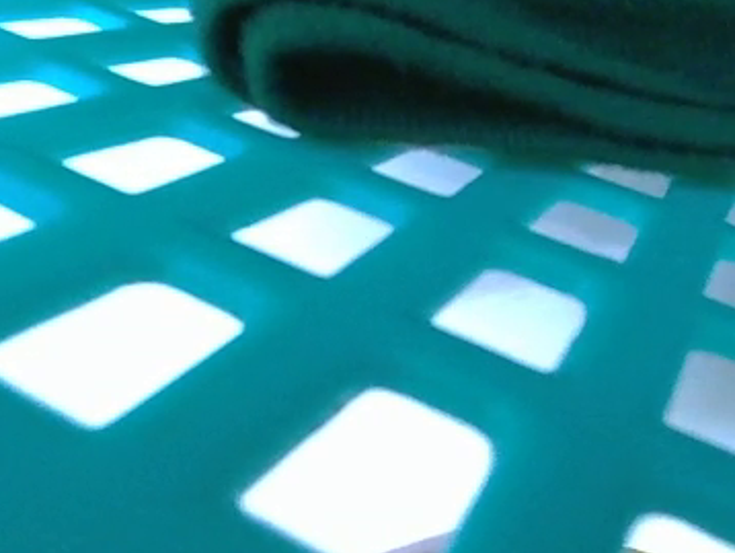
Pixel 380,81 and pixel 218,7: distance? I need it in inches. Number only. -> 0.7
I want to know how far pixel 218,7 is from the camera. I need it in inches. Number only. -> 3.1
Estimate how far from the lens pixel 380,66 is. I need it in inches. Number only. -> 3.2
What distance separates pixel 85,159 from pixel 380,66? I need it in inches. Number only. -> 1.2
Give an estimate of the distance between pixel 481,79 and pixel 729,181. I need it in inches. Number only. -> 1.2
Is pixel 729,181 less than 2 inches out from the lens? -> No.
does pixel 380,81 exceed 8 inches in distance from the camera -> No.
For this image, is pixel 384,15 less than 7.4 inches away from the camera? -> Yes.
